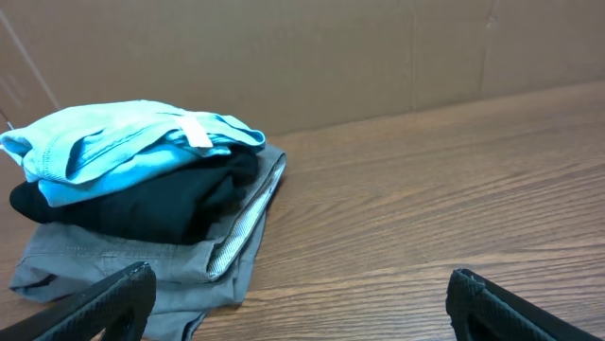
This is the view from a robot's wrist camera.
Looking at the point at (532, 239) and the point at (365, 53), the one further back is the point at (365, 53).
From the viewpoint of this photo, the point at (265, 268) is 32.2 centimetres away.
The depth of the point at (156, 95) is 57.0 centimetres.
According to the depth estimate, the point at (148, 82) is 55.9 centimetres from the camera.
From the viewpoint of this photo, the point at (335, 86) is 58.4 centimetres away.
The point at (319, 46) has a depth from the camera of 54.8 centimetres.
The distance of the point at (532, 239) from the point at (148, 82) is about 61.5 centimetres.
